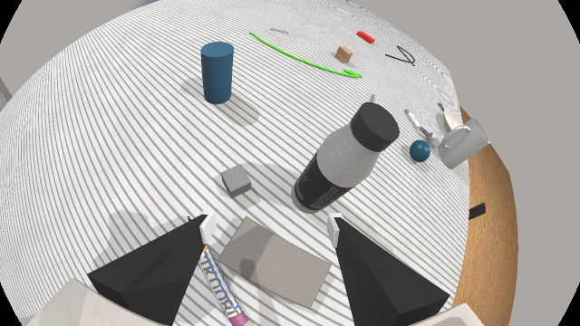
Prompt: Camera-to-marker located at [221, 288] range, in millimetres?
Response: 139 mm

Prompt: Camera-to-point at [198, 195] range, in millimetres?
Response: 189 mm

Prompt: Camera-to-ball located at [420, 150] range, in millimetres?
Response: 275 mm

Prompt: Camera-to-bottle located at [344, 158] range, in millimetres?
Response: 124 mm

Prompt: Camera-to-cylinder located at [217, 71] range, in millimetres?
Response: 205 mm

